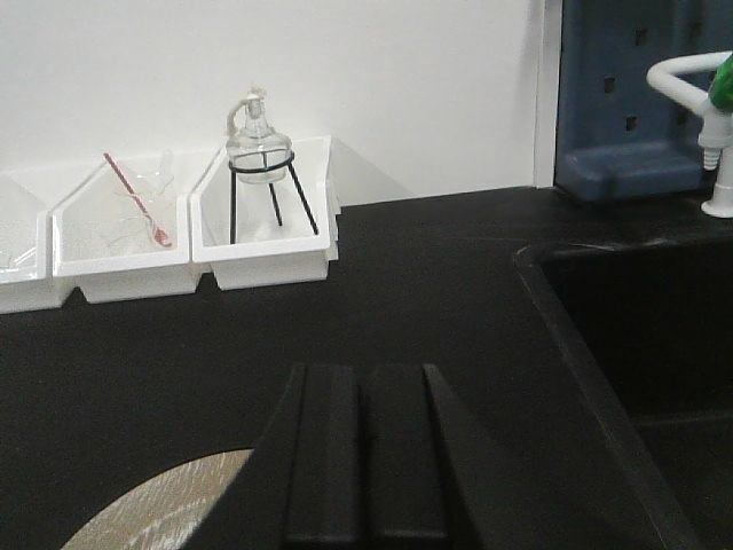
From the camera's point of view, which is nearer: the point at (233,268) or the point at (511,431)?
The point at (511,431)
What's the depth of the point at (234,220) in this frame?
69.3 cm
From the point at (33,248), how far is the point at (506,73)?
69.0 cm
Now find how far the point at (234,220) is from the point at (549,118).
44.6 cm
distance camera the point at (506,73)
76.5 cm
What's the distance from my viewpoint to the point at (549,118)?
78.2 cm
Work out how far the point at (33,248) is from the camera's viewpoint.
79.4 cm
